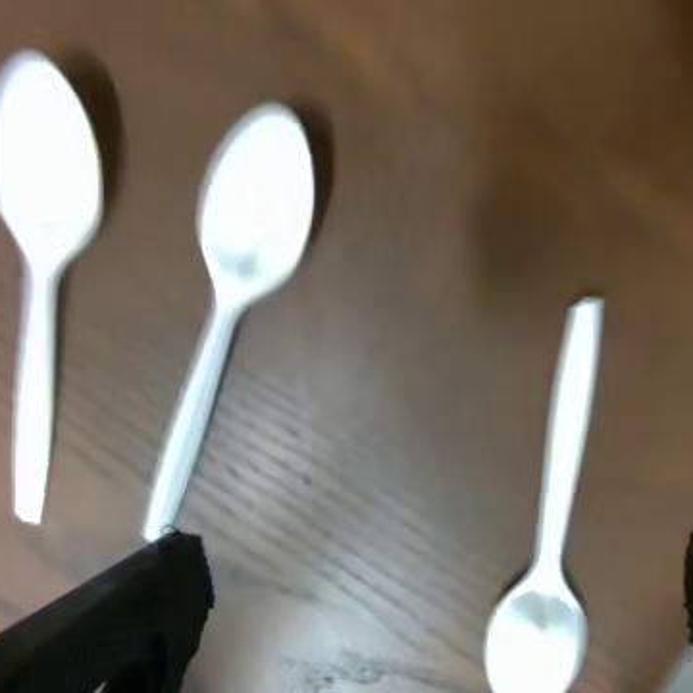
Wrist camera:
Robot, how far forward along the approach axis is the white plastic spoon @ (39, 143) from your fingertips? Around 14.8 cm to go.
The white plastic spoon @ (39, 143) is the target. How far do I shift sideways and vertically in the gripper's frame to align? The sideways and vertical offset from the gripper's axis to the white plastic spoon @ (39, 143) is 13.6 cm left and 4.2 cm up.
